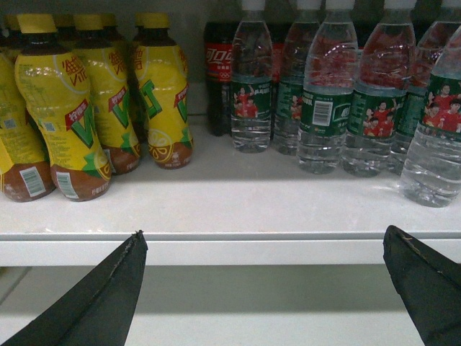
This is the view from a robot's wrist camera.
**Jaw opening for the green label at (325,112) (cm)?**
5.9

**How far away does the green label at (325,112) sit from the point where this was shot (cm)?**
37.0

